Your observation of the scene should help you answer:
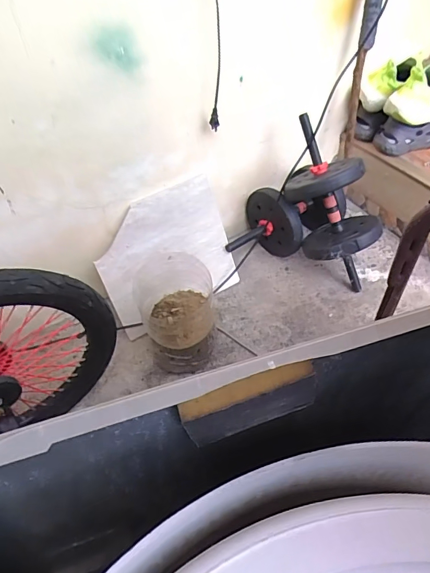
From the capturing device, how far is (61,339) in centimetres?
83.3

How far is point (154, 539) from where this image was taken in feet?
0.689

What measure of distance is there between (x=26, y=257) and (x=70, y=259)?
4.19 inches

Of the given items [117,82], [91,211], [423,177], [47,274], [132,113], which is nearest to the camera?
[47,274]

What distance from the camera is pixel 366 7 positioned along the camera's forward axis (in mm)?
1013

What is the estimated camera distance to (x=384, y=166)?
128.6cm

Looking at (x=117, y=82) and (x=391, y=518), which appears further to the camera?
(x=117, y=82)

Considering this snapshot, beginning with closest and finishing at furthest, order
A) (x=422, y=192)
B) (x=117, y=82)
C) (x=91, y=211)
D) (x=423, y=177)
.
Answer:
1. (x=117, y=82)
2. (x=91, y=211)
3. (x=423, y=177)
4. (x=422, y=192)

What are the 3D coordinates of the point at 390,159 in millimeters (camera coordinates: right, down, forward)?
(513, -371, 1227)

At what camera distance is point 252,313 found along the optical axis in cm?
115.8

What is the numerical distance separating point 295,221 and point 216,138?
0.304 meters

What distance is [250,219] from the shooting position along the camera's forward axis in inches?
49.34

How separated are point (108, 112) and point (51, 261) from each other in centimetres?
37.9

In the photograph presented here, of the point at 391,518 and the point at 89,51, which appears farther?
the point at 89,51

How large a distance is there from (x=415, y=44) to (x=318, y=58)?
34.2cm

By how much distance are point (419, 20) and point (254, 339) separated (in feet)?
3.135

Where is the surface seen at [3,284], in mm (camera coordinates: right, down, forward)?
(-318, -3, 629)

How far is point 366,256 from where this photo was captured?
128.1 centimetres

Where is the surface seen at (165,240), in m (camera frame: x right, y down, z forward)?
(-0.127, -0.118, 1.078)

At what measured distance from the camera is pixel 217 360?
107.6cm

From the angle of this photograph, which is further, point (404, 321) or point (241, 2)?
point (241, 2)

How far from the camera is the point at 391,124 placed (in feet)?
3.783

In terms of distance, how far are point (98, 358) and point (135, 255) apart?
0.884 ft
